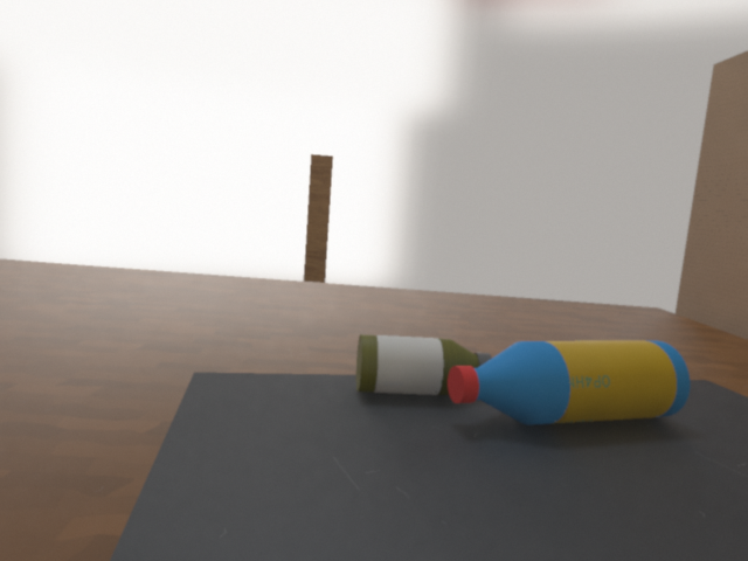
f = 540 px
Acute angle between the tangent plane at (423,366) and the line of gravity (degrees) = 16 degrees
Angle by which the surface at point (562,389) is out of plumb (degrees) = 9 degrees
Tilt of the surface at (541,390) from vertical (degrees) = 6 degrees
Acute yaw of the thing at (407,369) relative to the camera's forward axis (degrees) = 84 degrees
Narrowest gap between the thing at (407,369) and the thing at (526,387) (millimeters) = 15 millimetres
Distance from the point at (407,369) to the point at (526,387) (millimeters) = 108 millimetres
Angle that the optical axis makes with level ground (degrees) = 8 degrees
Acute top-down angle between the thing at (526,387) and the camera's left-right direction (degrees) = 17 degrees
